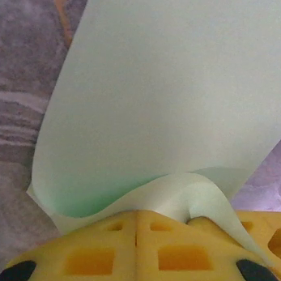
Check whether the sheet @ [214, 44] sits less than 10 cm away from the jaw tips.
yes

